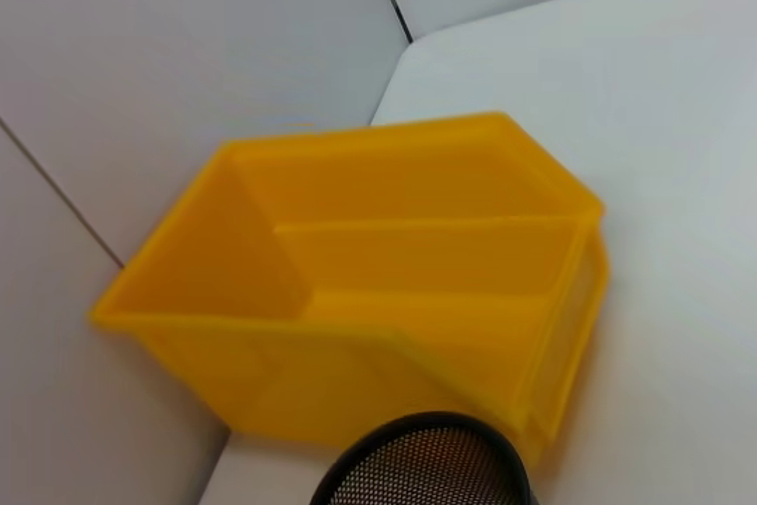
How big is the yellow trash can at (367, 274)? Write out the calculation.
Actual size ≈ 24.3 cm
Endpoints: (136, 255), (602, 295)
Apparent size = √((602 - 136)² + (295 - 255)²) = 468 px
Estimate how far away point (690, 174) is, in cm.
50.7
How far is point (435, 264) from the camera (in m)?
0.496
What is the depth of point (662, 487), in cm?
37.7
